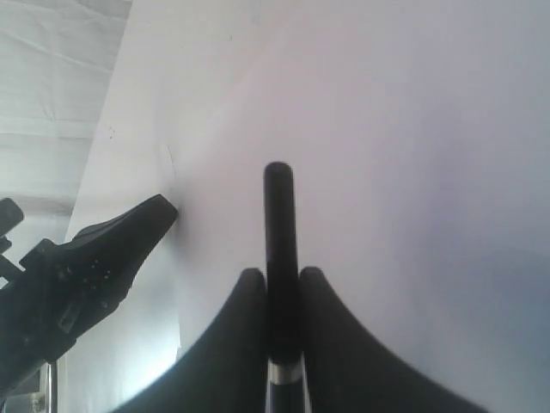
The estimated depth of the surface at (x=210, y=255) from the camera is twenty-seven centimetres.
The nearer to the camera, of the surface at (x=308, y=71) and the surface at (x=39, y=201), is the surface at (x=308, y=71).
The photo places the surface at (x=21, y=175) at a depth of one hundred centimetres.
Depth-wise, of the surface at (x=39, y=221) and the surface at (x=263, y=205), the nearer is the surface at (x=263, y=205).
